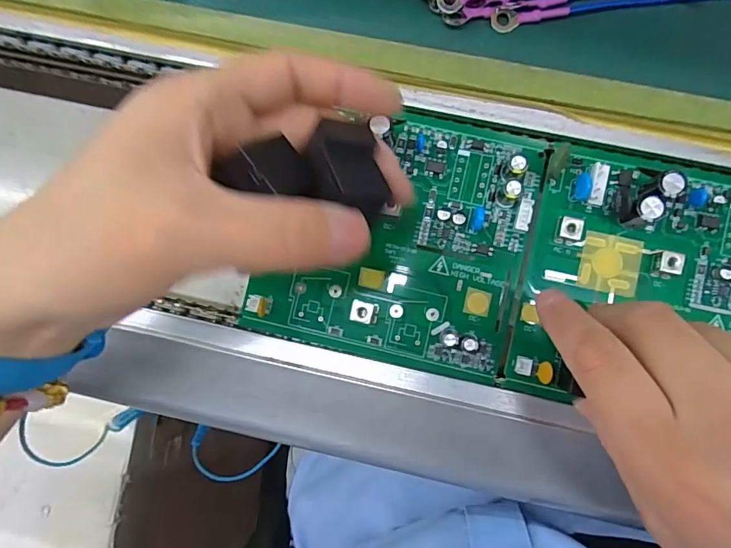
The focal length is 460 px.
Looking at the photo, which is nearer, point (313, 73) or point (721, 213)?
point (313, 73)

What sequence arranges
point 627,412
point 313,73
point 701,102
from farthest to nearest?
1. point 701,102
2. point 313,73
3. point 627,412

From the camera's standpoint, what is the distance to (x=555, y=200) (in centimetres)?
22.2

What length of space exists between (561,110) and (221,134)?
6.17 inches

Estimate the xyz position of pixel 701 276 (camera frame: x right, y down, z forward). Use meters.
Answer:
(0.161, 0.001, 0.211)

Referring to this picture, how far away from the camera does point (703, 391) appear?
0.417ft

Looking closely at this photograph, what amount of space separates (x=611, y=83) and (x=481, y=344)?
138mm

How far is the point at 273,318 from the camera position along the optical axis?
0.778 feet

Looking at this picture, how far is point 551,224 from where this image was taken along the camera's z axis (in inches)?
8.71

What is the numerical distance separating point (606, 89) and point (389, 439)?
0.634 ft

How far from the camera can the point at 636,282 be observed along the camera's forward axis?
21.4 centimetres

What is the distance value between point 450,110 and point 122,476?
19.01 inches

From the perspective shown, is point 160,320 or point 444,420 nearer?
point 444,420

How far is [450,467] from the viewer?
0.693 ft

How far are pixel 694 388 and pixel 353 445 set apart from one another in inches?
5.66

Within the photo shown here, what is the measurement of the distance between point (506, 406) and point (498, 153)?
0.401 ft

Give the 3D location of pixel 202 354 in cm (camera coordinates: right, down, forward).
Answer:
(-7.7, 3.8, 23.0)

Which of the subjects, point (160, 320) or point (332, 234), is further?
point (160, 320)

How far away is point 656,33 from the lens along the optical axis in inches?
8.75

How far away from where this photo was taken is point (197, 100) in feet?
0.45

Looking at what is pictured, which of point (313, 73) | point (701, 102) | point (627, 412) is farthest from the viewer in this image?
point (701, 102)

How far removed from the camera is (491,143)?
8.94 inches

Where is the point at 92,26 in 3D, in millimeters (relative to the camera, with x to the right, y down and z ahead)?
(-140, -128, 252)
